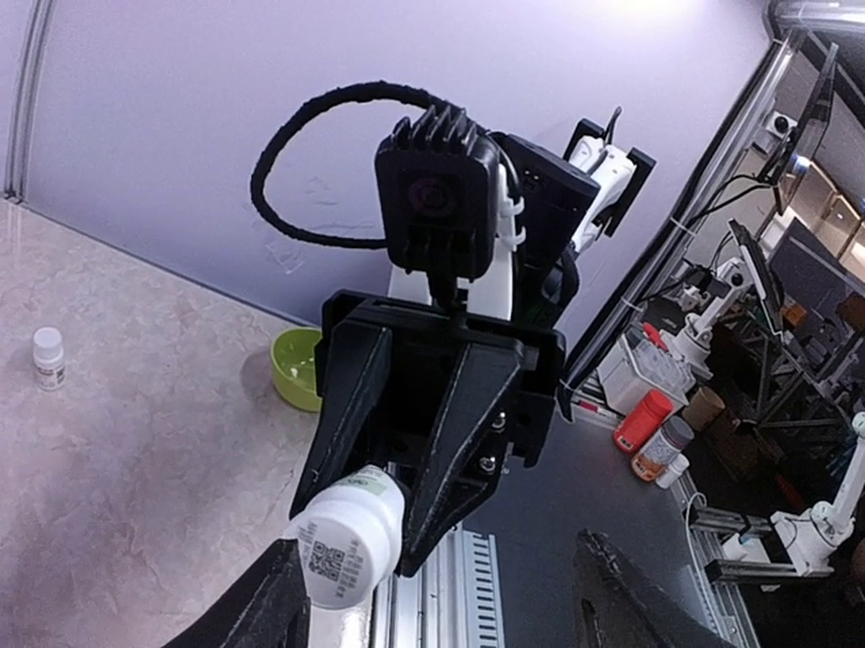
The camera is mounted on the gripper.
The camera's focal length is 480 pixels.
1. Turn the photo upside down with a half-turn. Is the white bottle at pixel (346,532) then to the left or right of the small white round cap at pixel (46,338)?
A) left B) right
A
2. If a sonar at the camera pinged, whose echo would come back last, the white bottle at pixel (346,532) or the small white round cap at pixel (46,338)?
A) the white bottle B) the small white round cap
B
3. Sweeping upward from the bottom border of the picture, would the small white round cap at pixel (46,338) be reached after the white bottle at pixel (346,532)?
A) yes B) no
A
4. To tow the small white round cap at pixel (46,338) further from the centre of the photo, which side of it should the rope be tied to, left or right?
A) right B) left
B
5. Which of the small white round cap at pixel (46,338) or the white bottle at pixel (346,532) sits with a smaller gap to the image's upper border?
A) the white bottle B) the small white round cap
B
